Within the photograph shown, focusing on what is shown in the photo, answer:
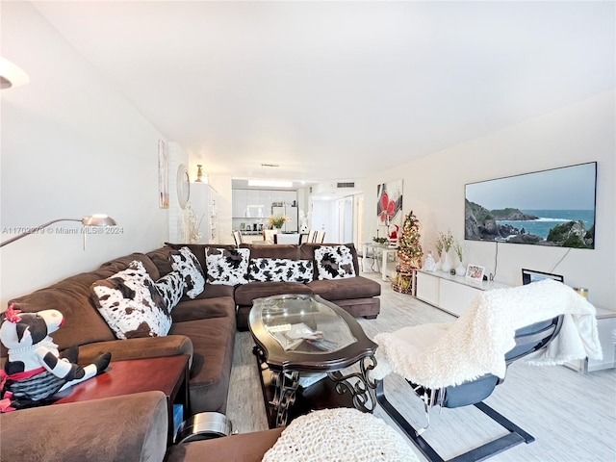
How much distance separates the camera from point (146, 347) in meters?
1.29

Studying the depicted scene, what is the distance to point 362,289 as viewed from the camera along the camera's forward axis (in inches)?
127

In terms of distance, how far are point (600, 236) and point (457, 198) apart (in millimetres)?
1706

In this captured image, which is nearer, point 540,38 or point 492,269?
point 540,38

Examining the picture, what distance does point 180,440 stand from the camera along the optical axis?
104cm

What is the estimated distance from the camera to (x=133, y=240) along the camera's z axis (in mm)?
2699

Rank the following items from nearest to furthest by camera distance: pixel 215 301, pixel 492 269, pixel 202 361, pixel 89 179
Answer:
1. pixel 202 361
2. pixel 89 179
3. pixel 215 301
4. pixel 492 269

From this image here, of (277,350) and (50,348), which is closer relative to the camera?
(50,348)

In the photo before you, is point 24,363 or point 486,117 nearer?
point 24,363

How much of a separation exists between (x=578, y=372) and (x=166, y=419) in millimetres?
3066

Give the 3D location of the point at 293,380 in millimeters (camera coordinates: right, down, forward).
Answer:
(-86, 860, 1494)

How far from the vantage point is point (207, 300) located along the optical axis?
2516mm

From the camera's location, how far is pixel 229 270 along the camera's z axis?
3.21m

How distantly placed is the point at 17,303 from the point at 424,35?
98.9 inches

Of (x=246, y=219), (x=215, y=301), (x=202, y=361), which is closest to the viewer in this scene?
(x=202, y=361)

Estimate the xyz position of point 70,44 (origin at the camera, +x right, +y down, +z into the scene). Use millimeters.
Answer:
(-1550, -1217, 1700)

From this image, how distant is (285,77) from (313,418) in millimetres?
2234

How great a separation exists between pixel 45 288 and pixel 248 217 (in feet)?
26.1

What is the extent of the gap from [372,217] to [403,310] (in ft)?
10.6

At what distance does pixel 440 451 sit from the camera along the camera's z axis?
1.42 metres

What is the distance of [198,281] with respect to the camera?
2812mm

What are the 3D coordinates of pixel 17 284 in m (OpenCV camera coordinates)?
(-1.47, 0.27, 1.32)

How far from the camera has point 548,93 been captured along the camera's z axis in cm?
232
